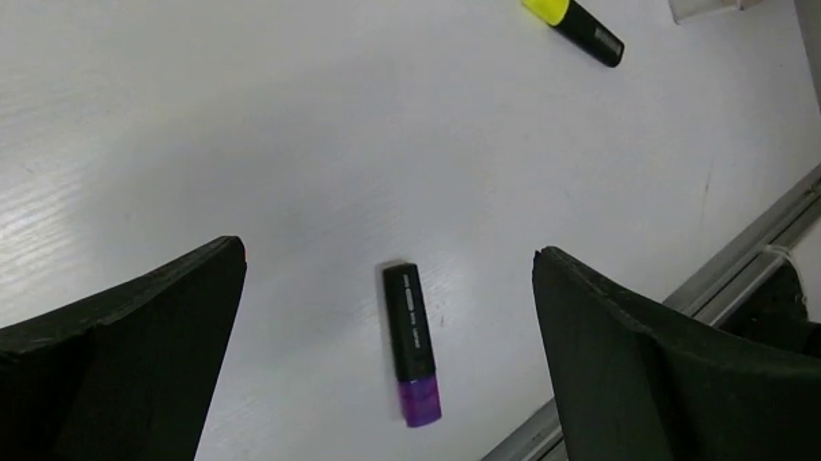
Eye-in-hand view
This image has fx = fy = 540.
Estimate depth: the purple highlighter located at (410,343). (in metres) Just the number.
0.342

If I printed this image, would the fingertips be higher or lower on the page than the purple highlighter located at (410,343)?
higher

